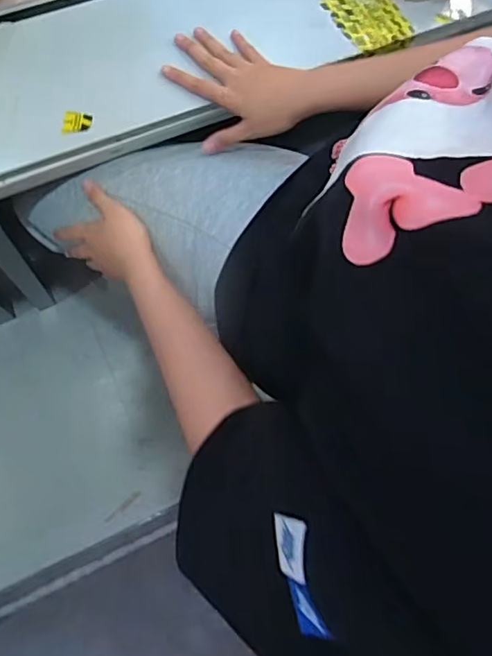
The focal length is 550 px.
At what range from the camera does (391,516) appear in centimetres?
33.2

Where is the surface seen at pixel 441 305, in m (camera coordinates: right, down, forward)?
(0.123, -0.022, 0.394)

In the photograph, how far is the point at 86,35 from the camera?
53.9cm

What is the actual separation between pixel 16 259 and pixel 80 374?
400 millimetres

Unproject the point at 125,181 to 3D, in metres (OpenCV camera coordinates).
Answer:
(-0.132, -0.161, 0.564)

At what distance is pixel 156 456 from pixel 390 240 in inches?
40.87

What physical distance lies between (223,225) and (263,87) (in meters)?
0.15

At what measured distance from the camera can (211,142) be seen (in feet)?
1.85

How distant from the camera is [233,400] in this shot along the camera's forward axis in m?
0.45

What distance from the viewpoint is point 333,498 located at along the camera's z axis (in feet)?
1.11

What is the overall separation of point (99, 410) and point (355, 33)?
0.92m

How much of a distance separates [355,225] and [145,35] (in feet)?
1.39

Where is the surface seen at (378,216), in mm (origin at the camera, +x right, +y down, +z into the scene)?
(59, -55, 265)

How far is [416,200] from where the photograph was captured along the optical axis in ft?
0.85

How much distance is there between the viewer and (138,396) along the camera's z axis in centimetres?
124.2

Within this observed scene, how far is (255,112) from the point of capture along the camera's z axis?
537mm

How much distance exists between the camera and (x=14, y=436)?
119.4cm
